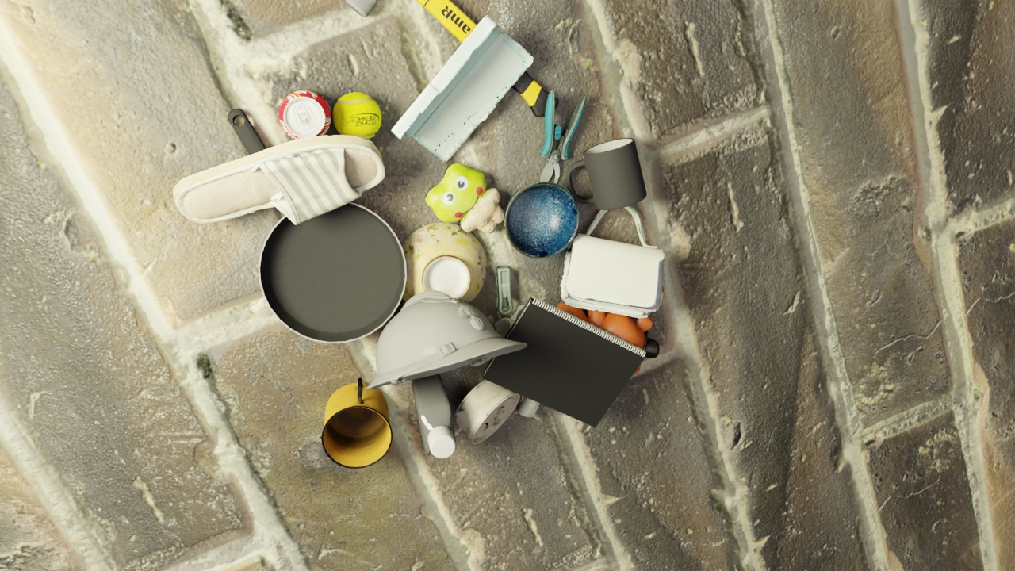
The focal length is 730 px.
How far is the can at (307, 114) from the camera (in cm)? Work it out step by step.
Edges: (277, 114), (331, 114)
Actual size ≈ 7.0 cm
Apparent size = 331 - 277 = 54 px
Distance = focal length * actual size / apparent size = 730 * 7.0 / 54 = 94.6 cm
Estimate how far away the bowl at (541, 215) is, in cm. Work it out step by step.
Edges: (541, 182), (541, 257)
Actual size ≈ 11.4 cm
Apparent size = 257 - 182 = 75 px
Distance = focal length * actual size / apparent size = 730 * 11.4 / 75 = 111.0 cm
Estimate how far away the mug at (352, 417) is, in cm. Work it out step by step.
Edges: (358, 378), (357, 468)
Actual size ≈ 13.6 cm
Apparent size = sqrt((358 - 357)^2 + (468 - 378)^2) = 90 px
Distance = focal length * actual size / apparent size = 730 * 13.6 / 90 = 110.3 cm
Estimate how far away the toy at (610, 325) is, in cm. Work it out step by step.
Edges: (560, 302), (645, 343)
Actual size ≈ 15.0 cm
Apparent size = sqrt((645 - 560)^2 + (343 - 302)^2) = 94 px
Distance = focal length * actual size / apparent size = 730 * 15.0 / 94 = 116.5 cm
